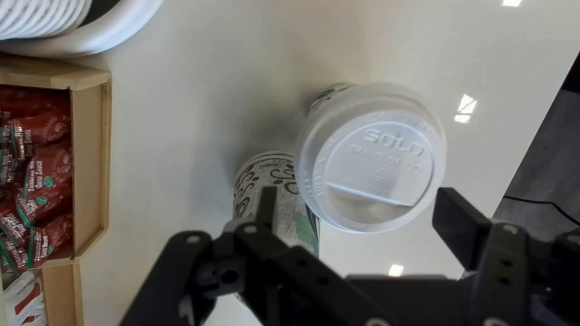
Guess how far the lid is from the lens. Close to 7.1 inches.
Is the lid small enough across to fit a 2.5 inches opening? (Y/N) N
